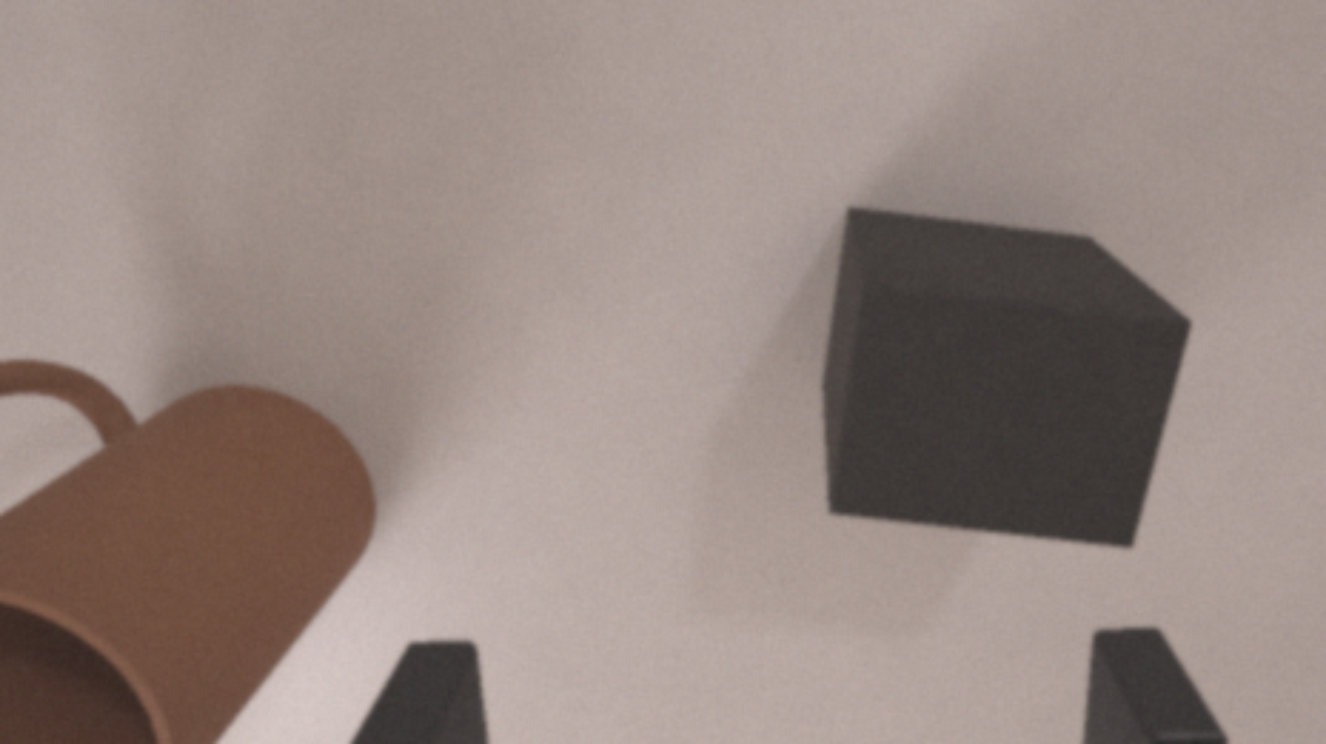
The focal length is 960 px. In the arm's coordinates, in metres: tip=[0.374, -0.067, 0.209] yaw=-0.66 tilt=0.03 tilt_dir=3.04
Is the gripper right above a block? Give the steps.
Block: pixel (993, 380)
Spot straight below the gripper: (794, 314)
Offset right in the image: about 0.047 m
Offset up in the image: about 0.011 m, after correcting for the viewing angle (in raw pixels, the point is below the landing spot)
Image right, in the arm's axes = (cos(yaw), sin(yaw)) = (cos(-0.66), sin(-0.66)) = (0.790, -0.613)
Image up, in the arm's axes = (-sin(yaw), cos(yaw)) = (0.613, 0.790)
Move = offset right * image right + offset up * image up = 0.047 * (0.790, -0.613) + 0.011 * (0.613, 0.790) = (0.044, -0.020) m
Target = tip + move = (0.374, -0.067) + (0.044, -0.020) = (0.418, -0.087) m
Length of the move = sqrt(0.044^2 + (-0.020)^2) = 0.048 m
Lined up (within 0.02 m)? 0.048 >= 0.02, so no
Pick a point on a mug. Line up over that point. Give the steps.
Mug: pixel (124, 565)
Spot straight below the gripper: (794, 314)
Offset right in the image: about -0.159 m
Offset up in the image: about -0.032 m
Image right, in the arm's axes = (cos(yaw), sin(yaw)) = (cos(-0.66), sin(-0.66)) = (0.790, -0.613)
Image up, in the arm's axes = (-sin(yaw), cos(yaw)) = (0.613, 0.790)
Move = offset right * image right + offset up * image up = -0.159 * (0.790, -0.613) + (-0.032) * (0.613, 0.790) = (-0.145, 0.072) m
Target = tip + move = (0.374, -0.067) + (-0.145, 0.072) = (0.229, 0.005) m
Length of the move = sqrt((-0.145)^2 + 0.072^2) = 0.162 m
Lined up to begin with (within 0.02 m)? 0.162 >= 0.02, so no
